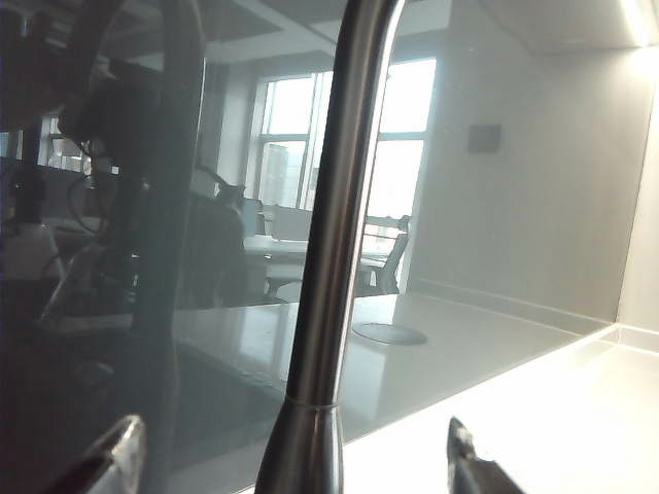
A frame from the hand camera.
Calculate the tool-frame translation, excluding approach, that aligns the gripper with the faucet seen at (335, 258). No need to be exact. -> Right by 0.01 m, down by 0.02 m.
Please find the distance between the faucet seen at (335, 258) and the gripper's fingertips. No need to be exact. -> About 0.11 m.
